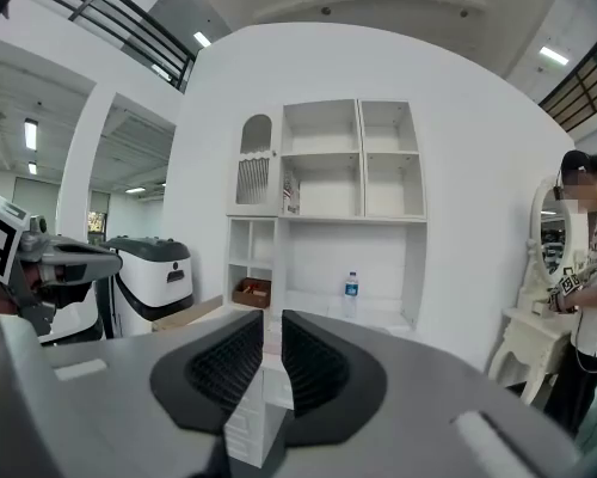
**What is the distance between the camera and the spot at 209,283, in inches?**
53.1 in

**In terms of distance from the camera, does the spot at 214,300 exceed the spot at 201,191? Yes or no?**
no

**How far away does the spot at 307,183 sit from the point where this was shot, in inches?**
42.7 in

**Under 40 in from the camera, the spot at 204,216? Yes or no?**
no

